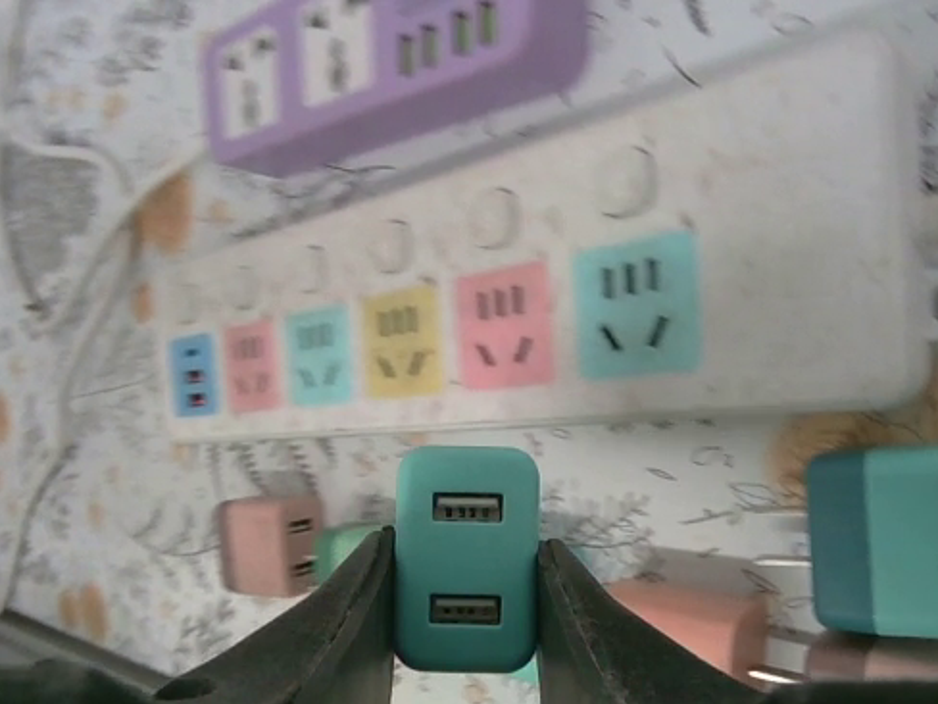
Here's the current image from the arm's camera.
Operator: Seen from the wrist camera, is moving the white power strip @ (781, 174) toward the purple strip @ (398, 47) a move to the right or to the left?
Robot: left
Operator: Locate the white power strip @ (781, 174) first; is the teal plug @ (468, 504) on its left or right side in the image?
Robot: left
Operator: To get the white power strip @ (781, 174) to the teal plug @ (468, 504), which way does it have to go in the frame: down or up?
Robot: down
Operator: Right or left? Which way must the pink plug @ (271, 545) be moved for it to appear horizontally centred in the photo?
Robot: right
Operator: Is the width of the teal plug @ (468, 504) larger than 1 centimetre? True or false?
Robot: true
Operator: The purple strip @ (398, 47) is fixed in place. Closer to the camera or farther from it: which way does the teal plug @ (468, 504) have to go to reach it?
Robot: farther
